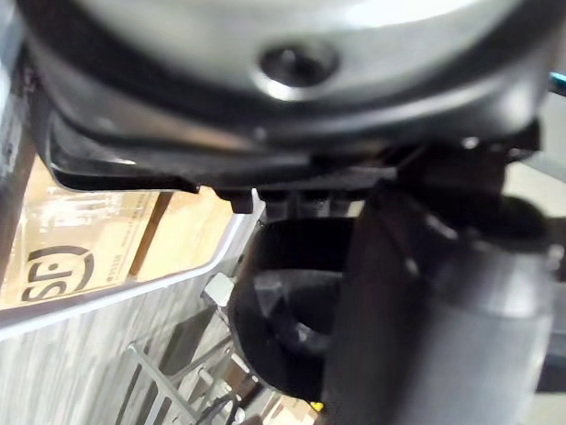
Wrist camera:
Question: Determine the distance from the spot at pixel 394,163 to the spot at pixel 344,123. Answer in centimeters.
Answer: 1.8

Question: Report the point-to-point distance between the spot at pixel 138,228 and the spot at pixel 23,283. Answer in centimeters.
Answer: 11.9

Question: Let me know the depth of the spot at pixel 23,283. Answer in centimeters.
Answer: 28.4

